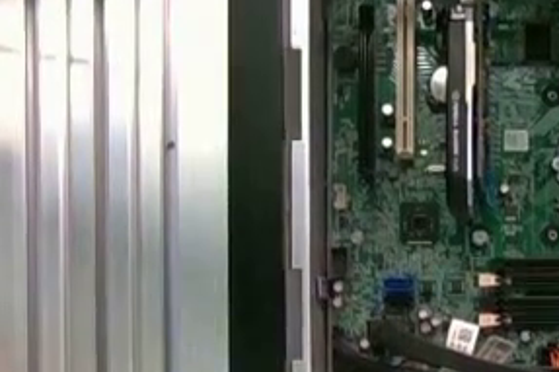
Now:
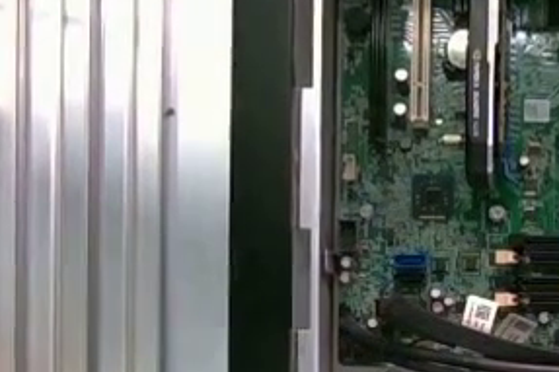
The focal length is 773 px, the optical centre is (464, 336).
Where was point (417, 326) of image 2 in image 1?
[405, 349]
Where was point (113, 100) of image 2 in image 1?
[117, 136]
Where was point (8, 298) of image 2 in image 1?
[21, 325]
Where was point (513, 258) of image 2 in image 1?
[495, 280]
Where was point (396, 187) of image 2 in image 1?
[384, 215]
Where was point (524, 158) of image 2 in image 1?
[505, 186]
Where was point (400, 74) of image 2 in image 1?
[386, 109]
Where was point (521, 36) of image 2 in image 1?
[500, 70]
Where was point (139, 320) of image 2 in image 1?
[144, 343]
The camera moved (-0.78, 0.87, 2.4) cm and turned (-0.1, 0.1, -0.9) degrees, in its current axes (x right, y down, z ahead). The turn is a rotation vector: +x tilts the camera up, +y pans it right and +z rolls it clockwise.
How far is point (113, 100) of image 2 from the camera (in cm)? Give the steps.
Match in image 1: (117, 136)
Lens distortion: small
Corrected for the turn = (117, 136) rotated by (0.1, -0.1, 0.9) degrees = (118, 129)
Shift in y = 129 - 100 = 29 px
Pixels from centre = 129 - 336 = -207 px
Depth = (focal length * move down - pixels from centre * move ahead) / shift = (773 * 0.87 - (-207) * 2.4) / 29 = (672.51 - (-496.8)) / 29 = 1169.31 / 29 = 40.3 cm
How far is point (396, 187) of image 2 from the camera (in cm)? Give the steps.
Match in image 1: (384, 215)
Lens distortion: small
Corrected for the turn = (384, 215) rotated by (0.1, -0.1, 0.9) degrees = (385, 212)
Shift in y = 212 - 187 = 25 px
Pixels from centre = 212 - 336 = -124 px
Depth = (focal length * move down - pixels from centre * move ahead) / shift = (773 * 0.87 - (-124) * 2.4) / 25 = (672.51 - (-297.6)) / 25 = 970.11 / 25 = 38.8 cm
